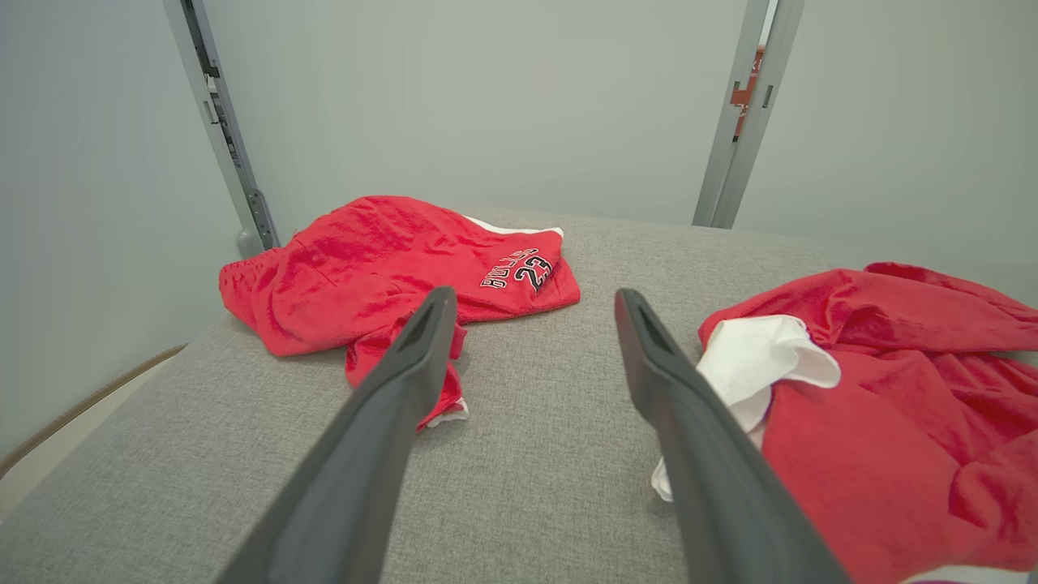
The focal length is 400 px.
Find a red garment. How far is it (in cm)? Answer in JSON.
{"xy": [329, 293], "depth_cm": 28.5}
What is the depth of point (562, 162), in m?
0.745
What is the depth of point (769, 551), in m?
0.049
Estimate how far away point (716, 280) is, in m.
0.349
